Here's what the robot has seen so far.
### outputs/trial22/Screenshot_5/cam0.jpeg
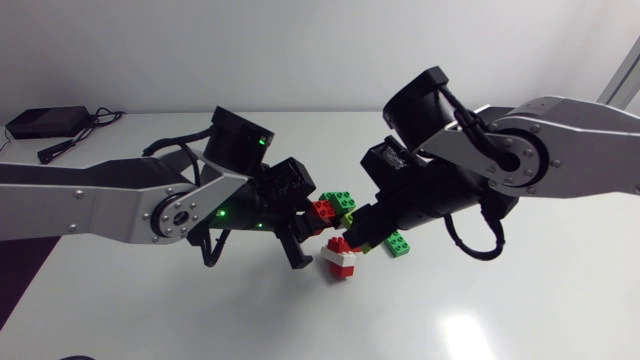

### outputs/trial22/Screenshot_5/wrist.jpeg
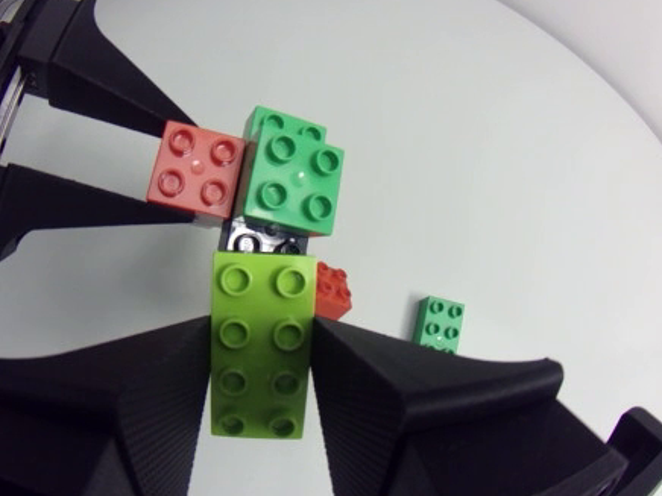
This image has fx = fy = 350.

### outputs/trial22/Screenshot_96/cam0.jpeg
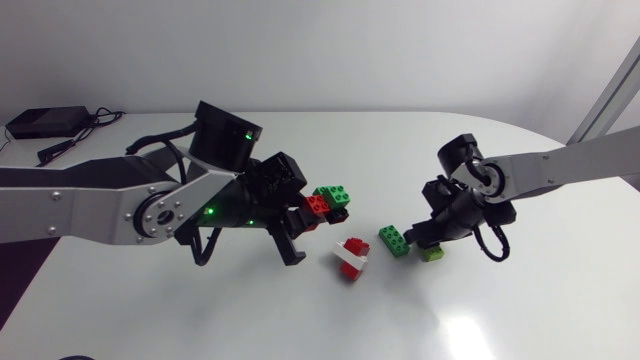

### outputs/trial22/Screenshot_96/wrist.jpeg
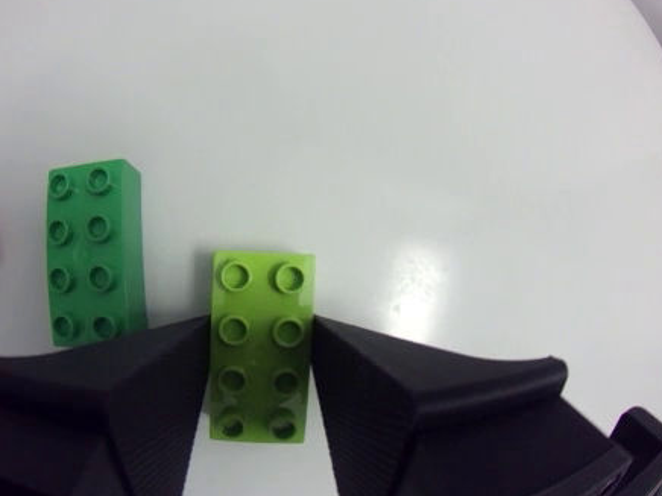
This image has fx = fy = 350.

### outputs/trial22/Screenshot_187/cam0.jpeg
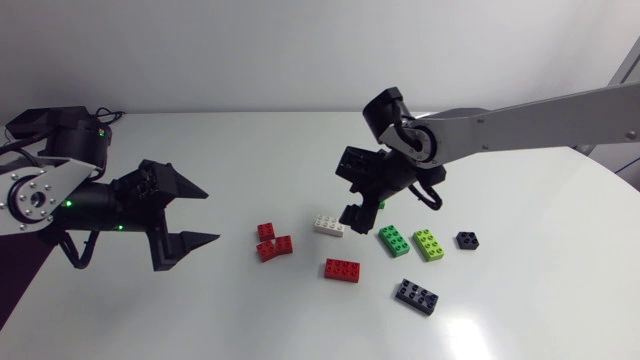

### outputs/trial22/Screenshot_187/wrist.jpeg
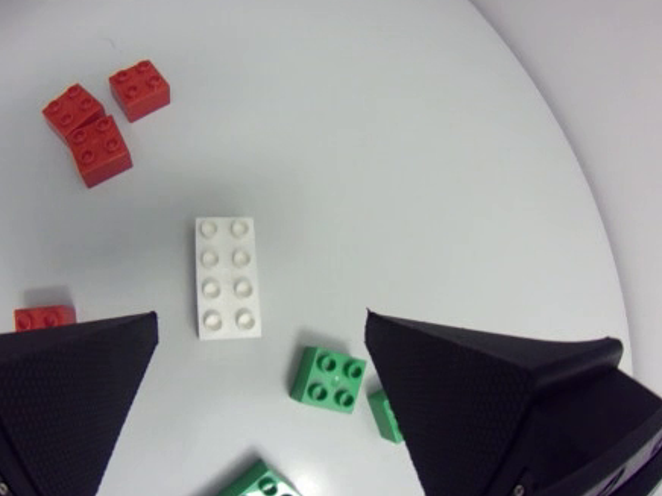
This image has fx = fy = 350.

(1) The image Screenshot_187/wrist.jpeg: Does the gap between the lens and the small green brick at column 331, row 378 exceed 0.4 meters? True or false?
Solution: False
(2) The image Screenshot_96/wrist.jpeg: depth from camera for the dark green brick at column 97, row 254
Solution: 0.091 meters
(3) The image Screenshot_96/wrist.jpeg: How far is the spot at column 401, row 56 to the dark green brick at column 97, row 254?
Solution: 0.148 meters
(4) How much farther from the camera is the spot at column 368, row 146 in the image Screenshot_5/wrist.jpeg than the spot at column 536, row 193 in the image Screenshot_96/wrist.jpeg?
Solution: 0.155 meters
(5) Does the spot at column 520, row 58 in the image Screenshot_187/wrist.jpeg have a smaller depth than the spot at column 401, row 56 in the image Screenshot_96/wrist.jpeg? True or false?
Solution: False
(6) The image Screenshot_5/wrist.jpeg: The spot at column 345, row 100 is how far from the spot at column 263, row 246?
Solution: 0.251 meters
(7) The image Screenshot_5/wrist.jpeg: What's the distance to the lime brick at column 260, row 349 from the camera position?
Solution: 0.099 meters
